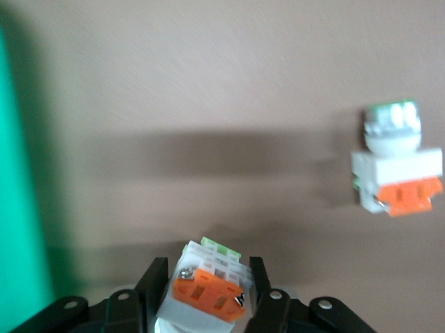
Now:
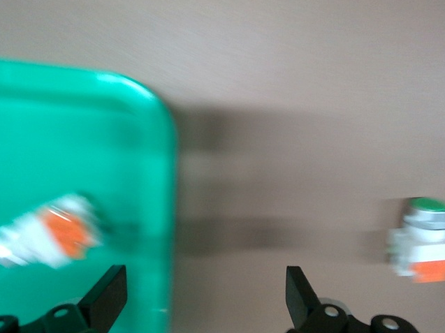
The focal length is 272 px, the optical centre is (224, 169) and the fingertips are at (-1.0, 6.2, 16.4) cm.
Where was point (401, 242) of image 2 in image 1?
[365, 165]
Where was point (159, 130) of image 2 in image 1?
out of view
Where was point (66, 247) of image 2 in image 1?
out of view
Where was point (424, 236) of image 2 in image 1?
[390, 147]
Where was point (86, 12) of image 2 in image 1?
out of view
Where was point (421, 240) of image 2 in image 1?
[388, 154]
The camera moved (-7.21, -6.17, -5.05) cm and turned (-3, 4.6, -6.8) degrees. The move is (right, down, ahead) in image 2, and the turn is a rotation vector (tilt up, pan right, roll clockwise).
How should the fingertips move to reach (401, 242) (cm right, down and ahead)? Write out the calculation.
In image 1: (365, 165)
Lens distortion: small
Without the rotation = (365, 165) rotated by (3, -4.6, 6.8) degrees = (339, 166)
Disparity in y = 166 - 242 = -76 px
Pixels from centre = 166 - 169 = -3 px
Depth = (focal length × move down - pixels from centre × move ahead) / disparity = (272 × (-6.17) - (-3) × (-5.05)) / (-76) = (-1678.24 - 15.15) / (-76) = -1693.39 / (-76) = 22.3 cm
Right of the camera ≈ 14.7 cm
Down from the camera ≈ 6.1 cm
From the fingertips = (right, down, depth) - fingertips = (14.7, 6.1, 22.3) - (-1.0, 6.2, 16.4) = (15.7, -0.1, 5.9) cm
Would closing now pinch that exact spot? no
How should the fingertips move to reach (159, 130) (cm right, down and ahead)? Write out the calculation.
In image 1: out of view, so can't triangulate
Depth by eye ≈ 16.3 cm
Right of the camera = (x - centre x) × depth / focal length = (159 - 224) × 16.3 / 272 = -3.9 cm
Down from the camera = (y - centre y) × depth / focal length = (130 - 169) × 16.3 / 272 = -2.3 cm
From the fingertips = (right, down, depth) - fingertips = (-3.9, -2.3, 16.3) - (-1.0, 6.2, 16.4) = (-2.9, -8.5, -0.1) cm
Would closing now pinch that exact spot? no
